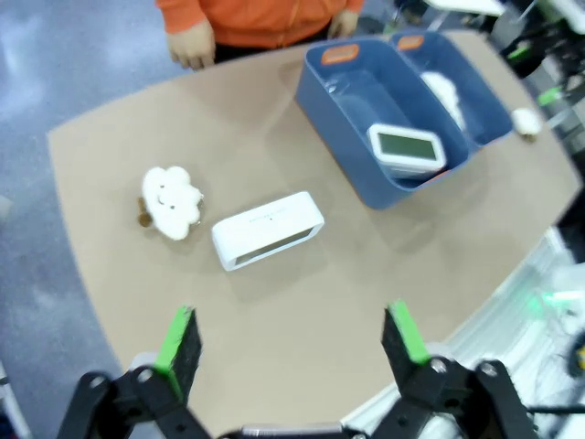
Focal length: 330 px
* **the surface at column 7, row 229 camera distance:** 1.159 m
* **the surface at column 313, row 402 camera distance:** 0.399 m
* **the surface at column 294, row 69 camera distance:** 0.574 m
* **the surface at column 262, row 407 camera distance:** 0.383 m
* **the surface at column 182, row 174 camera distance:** 0.423 m
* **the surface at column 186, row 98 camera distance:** 0.501 m
